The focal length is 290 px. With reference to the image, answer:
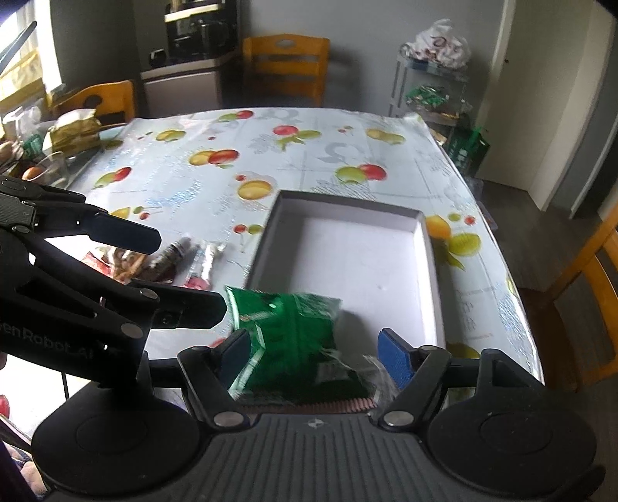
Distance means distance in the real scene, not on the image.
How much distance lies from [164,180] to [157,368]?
486mm

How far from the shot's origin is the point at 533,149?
160.1 centimetres

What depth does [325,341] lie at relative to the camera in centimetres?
20.6

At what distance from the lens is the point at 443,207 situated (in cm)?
42.5

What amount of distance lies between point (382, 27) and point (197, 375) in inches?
63.35

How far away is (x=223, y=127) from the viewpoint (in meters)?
0.60

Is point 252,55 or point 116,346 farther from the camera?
point 252,55

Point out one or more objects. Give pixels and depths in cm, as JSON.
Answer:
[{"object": "white box", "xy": [429, 247], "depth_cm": 32.6}, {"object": "loose snacks", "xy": [168, 259], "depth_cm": 32.8}]

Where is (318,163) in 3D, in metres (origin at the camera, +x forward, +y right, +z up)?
(0.500, 0.006, 0.186)

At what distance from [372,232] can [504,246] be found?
5.028 feet

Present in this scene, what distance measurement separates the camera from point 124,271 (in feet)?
0.96

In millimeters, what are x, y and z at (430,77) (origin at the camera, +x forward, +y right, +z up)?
(1158, 590, 969)

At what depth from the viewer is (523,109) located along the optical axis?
54.02 inches

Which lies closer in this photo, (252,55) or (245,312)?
(245,312)

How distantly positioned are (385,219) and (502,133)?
1900 millimetres

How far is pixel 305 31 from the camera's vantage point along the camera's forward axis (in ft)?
3.60

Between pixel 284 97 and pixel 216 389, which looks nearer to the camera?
pixel 216 389

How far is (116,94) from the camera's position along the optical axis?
2.005 feet
